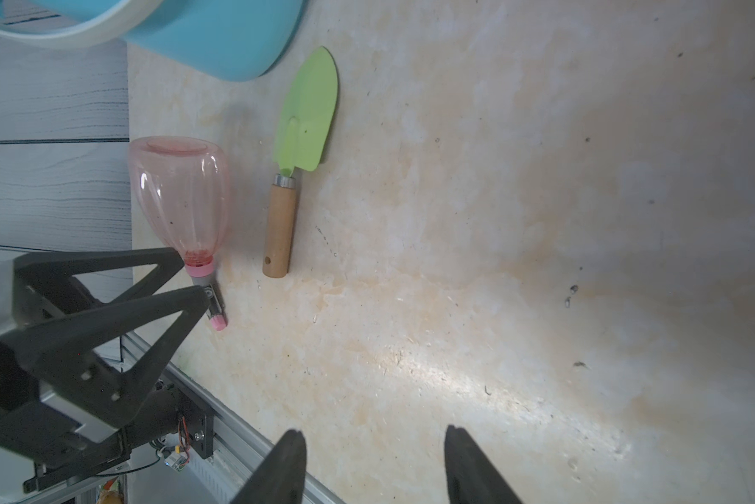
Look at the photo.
Which side of the green trowel at pixel (309, 105), left or right in the camera view, faces away from the pink translucent spray bottle at pixel (179, 168)?
a) left
b) right
Answer: b
Would shifting the pink translucent spray bottle at pixel (179, 168) a little to the right in the picture bring it closer to the green trowel at pixel (309, 105) there?
a) yes
b) no
Answer: a
